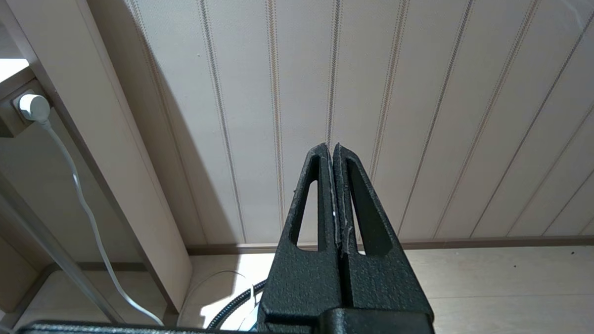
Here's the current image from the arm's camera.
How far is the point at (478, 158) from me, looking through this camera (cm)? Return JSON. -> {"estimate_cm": 73.8}
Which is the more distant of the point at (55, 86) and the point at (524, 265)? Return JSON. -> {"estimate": "point at (524, 265)"}
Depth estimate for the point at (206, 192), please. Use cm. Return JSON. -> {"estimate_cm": 86.2}
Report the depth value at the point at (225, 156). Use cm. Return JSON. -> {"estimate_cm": 77.0}
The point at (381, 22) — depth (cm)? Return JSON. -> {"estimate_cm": 54.8}
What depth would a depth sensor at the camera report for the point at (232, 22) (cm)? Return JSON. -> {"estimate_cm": 56.1}
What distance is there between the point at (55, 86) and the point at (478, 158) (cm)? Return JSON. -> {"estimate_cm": 82.0}
